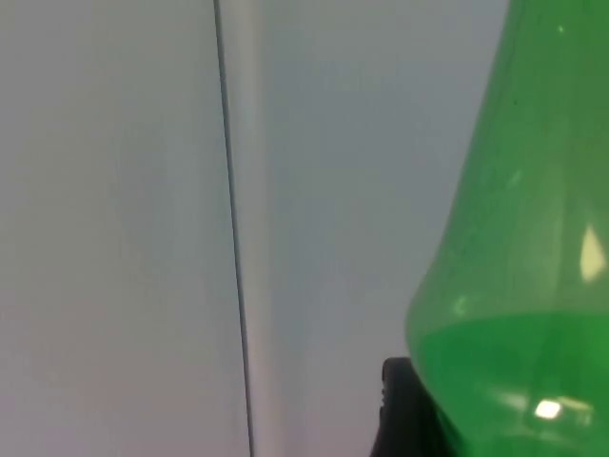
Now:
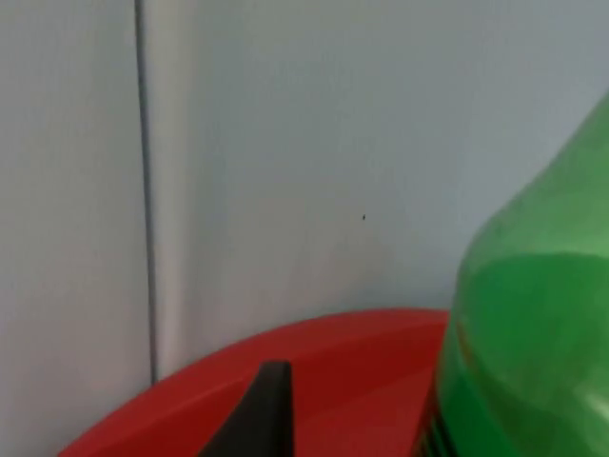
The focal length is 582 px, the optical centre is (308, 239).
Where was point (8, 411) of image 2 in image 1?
out of view
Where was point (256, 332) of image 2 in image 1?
out of view
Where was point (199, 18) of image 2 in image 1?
[281, 413]
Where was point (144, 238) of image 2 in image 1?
out of view
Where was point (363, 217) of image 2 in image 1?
out of view
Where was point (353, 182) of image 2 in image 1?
out of view
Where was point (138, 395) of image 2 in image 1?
out of view
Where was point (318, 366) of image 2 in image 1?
out of view
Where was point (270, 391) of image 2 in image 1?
on the gripper
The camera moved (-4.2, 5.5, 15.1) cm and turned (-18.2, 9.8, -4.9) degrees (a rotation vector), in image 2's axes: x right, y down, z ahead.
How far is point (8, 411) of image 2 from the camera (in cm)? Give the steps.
Same point in image 1: out of view, so can't triangulate
Estimated depth ≈ 20.4 cm
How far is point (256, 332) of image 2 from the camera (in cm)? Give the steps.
Same point in image 1: out of view, so can't triangulate
Estimated depth ≈ 27.1 cm
